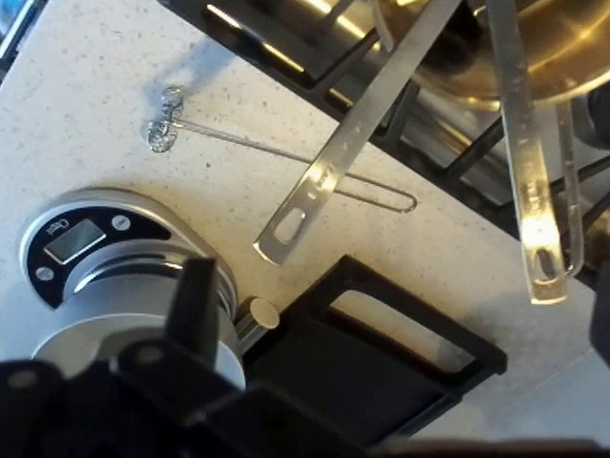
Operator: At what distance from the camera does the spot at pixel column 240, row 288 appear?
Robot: Approximately 67.2 cm.
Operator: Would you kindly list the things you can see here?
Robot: I can see a silver and black device with a small screen, a rounded silver object, a looped wire utensil, metal handles, a golden-looking pan, black stove grates and a flat black item with a handle opening.
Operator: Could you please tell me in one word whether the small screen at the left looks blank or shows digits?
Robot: Blank
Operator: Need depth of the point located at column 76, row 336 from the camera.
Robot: Approximately 58.7 cm.
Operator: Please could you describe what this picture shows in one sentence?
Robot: It shows a pale speckled kitchen counter beside a stove, with metal utensils and other kitchen items, and dark gripper parts at the bottom edge.
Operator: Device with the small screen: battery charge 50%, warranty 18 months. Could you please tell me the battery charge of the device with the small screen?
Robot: 50%
